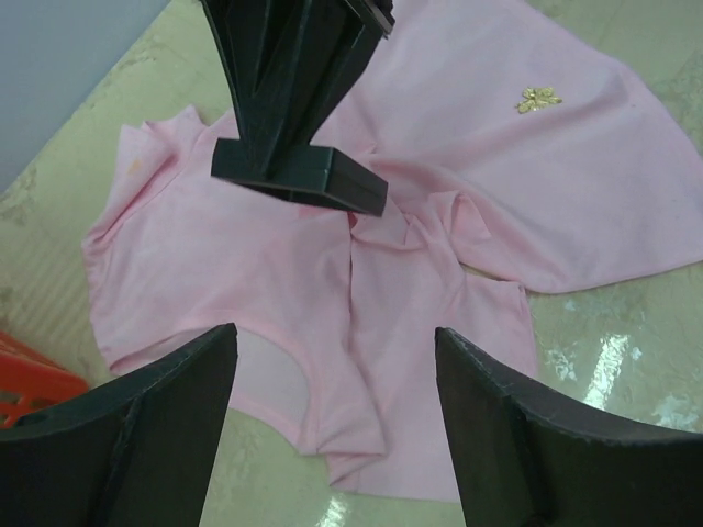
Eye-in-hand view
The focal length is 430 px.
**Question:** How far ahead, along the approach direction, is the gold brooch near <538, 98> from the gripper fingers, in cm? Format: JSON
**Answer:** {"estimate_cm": 30.0}

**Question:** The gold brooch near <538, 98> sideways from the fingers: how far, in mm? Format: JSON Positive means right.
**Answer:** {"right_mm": 179}

